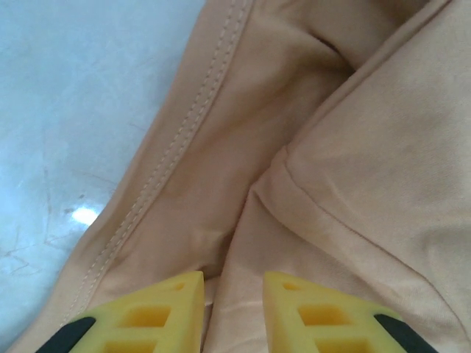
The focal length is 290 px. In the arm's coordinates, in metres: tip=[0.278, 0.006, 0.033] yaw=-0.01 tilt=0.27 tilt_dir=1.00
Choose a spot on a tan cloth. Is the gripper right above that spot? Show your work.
Tan cloth: pixel (305, 152)
Going straight down, the gripper lands at: (230, 274)
Offset right in the image ≈ 0.023 m
Offset up in the image ≈ 0.042 m
Image right, in the arm's axes = (cos(yaw), sin(yaw)) = (cos(-0.01), sin(-0.01)) = (1.000, -0.010)
Image up, in the arm's axes = (-sin(yaw), cos(yaw)) = (0.010, 1.000)
Move = offset right · image right + offset up · image up = 0.023 · (1.000, -0.010) + 0.042 · (0.010, 1.000) = (0.023, 0.042) m
Goal = tip + move = (0.278, 0.006) + (0.023, 0.042) = (0.301, 0.048) m
Distance to move = √(0.023² + 0.042²) = 0.048 m
Lined up (within 0.02 m)? 0.048 ≥ 0.02, so no
